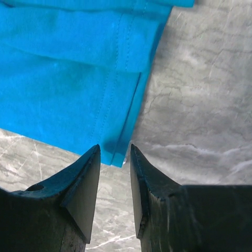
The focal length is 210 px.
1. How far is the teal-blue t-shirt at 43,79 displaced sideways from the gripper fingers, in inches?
Seen from the wrist camera, the teal-blue t-shirt at 43,79 is offset from the fingertips by 2.0 in to the left.
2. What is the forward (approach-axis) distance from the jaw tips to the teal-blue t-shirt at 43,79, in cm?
In the pointing direction, the distance still to close between the jaws and the teal-blue t-shirt at 43,79 is 3.6 cm.
